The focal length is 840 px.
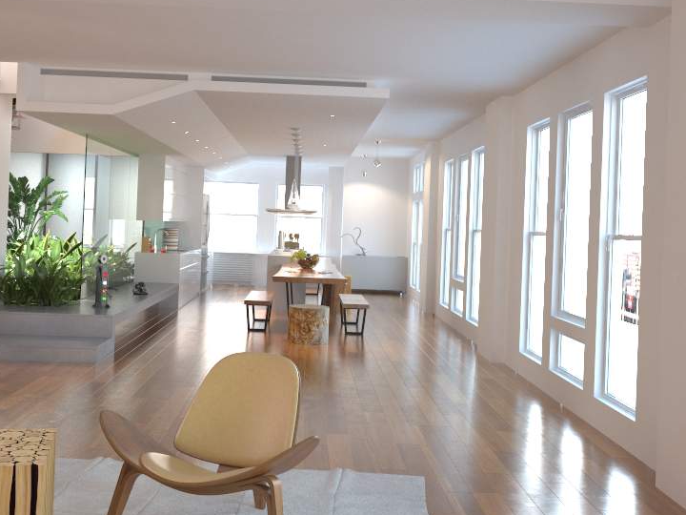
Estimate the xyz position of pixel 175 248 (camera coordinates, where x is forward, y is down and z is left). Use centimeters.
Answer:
(1429, -16, 284)

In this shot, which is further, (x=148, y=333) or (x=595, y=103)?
(x=148, y=333)

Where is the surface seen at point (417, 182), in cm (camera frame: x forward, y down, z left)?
(1626, -145, -144)

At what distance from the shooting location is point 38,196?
1188 cm

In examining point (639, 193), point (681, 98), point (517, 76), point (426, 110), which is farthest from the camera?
point (426, 110)

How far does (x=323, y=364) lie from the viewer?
811cm

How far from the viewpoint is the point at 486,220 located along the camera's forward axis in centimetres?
907

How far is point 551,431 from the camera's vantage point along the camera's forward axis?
5.80 metres

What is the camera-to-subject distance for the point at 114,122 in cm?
831

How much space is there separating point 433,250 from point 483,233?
4150 mm

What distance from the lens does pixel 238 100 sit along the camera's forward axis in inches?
326

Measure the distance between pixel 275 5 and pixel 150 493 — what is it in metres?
2.80

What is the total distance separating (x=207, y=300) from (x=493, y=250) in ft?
21.2

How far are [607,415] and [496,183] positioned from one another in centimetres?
342

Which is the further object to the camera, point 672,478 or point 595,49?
point 595,49

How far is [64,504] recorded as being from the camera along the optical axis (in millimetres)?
3944

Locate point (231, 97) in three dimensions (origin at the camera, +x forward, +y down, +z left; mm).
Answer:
(8095, -1545, 1084)

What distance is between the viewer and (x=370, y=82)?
788 cm

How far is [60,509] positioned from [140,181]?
9.10m

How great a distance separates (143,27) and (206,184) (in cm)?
943

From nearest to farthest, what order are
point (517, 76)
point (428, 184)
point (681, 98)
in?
1. point (681, 98)
2. point (517, 76)
3. point (428, 184)

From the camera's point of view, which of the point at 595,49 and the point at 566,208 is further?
the point at 566,208

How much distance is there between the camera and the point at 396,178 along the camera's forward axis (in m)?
17.2
